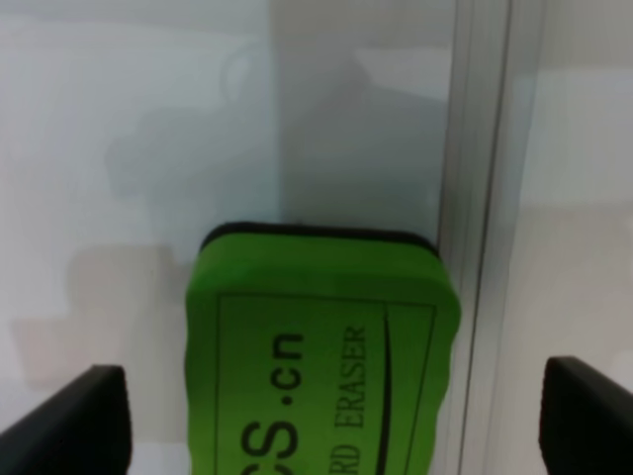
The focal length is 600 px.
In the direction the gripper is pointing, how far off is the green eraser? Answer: In the pointing direction, the distance still to close between the jaws and the green eraser is 1.2cm.
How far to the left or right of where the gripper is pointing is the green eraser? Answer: The left-right offset of the green eraser with respect to the end effector is 0.1cm to the left.
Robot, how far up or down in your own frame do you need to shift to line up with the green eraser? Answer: From the hand camera's perspective, the green eraser is offset from the gripper centerline by 0.7cm up.
